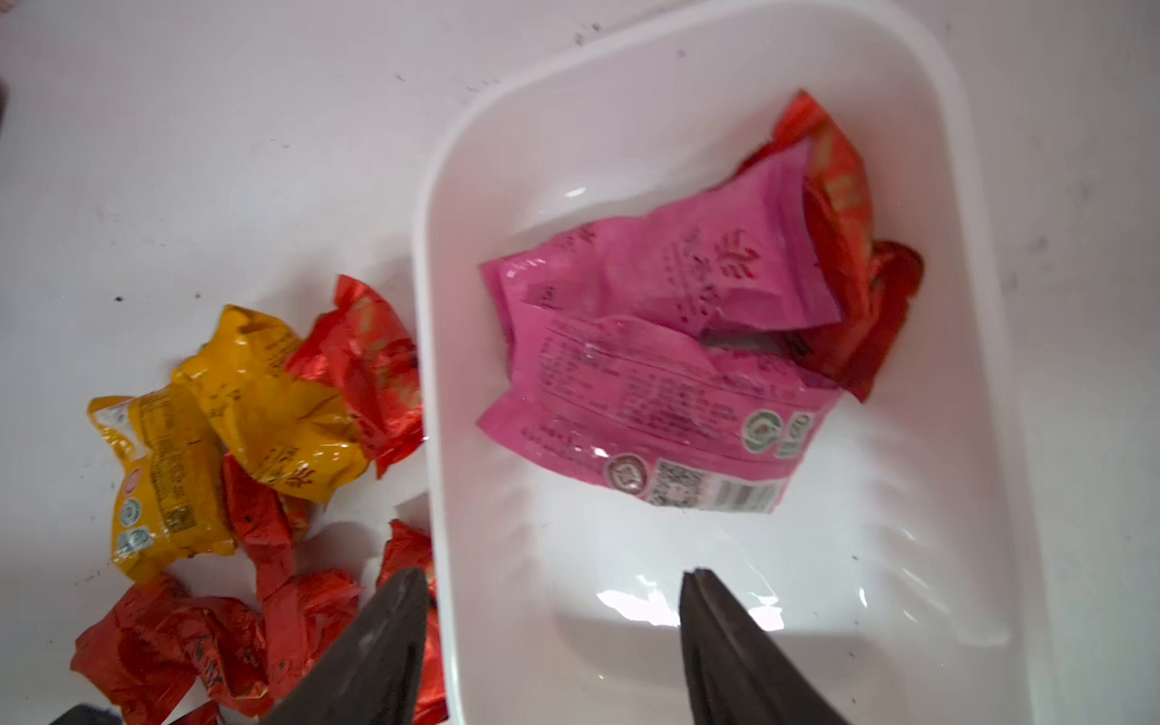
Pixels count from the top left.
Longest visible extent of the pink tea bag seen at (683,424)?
10.5 cm.
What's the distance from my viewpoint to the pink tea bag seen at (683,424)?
13.6 cm.
